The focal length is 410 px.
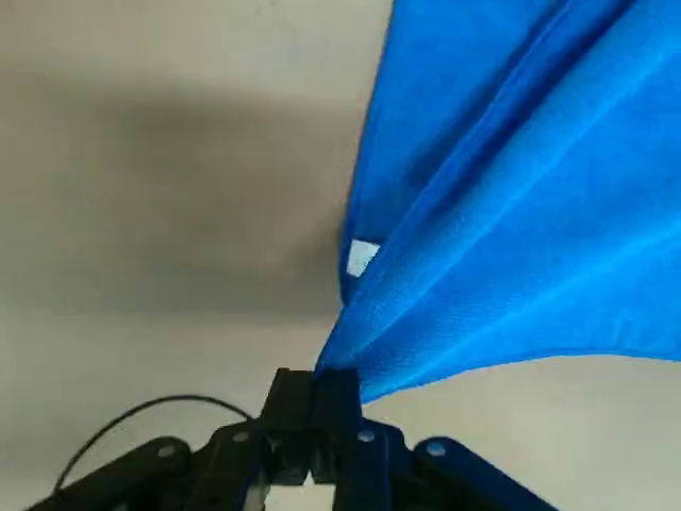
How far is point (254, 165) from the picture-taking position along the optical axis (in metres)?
0.208

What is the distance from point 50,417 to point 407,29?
0.317 m

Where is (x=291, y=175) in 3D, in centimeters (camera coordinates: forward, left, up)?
(21.3, 2.7, 4.4)

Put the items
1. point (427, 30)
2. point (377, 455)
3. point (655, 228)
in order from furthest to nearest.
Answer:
point (655, 228) > point (427, 30) > point (377, 455)

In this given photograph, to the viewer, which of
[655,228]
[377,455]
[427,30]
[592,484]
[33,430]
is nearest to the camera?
[377,455]

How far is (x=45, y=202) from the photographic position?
20.3 centimetres

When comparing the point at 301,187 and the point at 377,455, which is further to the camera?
the point at 301,187

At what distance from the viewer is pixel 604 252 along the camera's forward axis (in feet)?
0.775

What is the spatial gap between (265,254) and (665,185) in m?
0.228

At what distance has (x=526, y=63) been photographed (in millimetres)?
198

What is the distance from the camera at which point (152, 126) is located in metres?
0.193

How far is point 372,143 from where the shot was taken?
0.679 ft

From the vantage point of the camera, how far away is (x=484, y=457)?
35.2 cm

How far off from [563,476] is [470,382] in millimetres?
176

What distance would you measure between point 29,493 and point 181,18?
341 millimetres

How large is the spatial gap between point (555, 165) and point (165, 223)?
0.211 m

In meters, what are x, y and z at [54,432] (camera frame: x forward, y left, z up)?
(0.276, 0.196, -0.117)

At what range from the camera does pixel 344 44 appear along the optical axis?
0.187 m

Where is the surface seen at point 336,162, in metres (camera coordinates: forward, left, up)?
(0.212, 0.004, 0.050)

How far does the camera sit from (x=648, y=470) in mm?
395

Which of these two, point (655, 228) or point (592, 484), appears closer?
point (655, 228)

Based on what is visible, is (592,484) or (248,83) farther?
(592,484)
